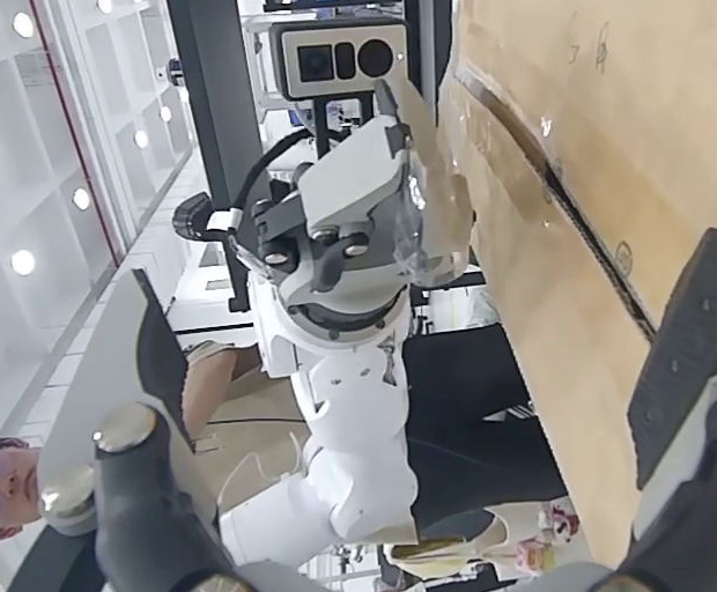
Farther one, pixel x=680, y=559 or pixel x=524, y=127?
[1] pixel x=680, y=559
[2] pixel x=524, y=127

2

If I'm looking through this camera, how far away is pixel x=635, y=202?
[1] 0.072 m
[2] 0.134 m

2

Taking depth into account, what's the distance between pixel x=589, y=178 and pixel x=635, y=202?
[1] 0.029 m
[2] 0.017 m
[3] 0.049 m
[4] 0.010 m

1

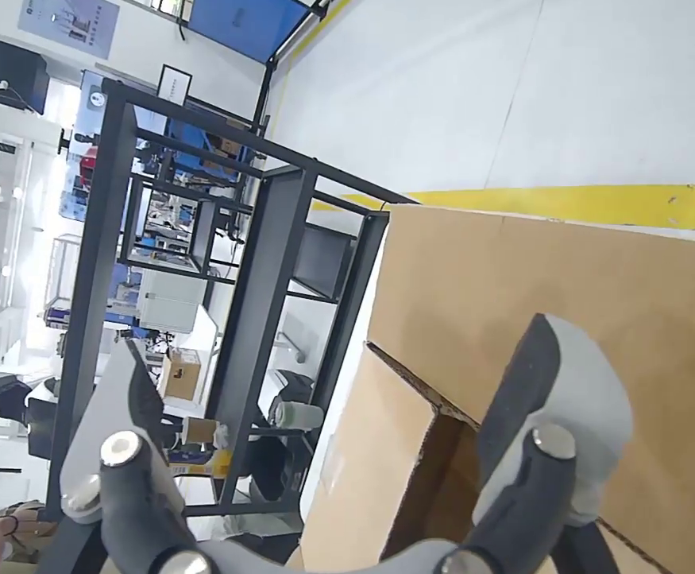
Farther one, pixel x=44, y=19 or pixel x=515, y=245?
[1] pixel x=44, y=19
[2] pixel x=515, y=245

1

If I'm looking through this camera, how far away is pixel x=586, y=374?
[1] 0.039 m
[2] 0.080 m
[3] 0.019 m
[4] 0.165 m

2

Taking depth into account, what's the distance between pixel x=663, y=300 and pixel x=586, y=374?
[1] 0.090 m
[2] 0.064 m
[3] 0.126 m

1

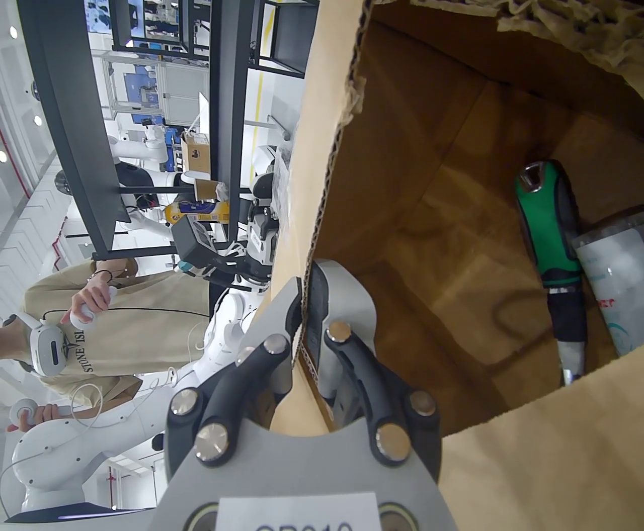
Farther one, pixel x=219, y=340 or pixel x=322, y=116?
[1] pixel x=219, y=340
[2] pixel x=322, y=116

1

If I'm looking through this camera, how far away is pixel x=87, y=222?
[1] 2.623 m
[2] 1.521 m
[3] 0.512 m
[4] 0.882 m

3

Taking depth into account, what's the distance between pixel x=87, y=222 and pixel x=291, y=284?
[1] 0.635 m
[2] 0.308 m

1

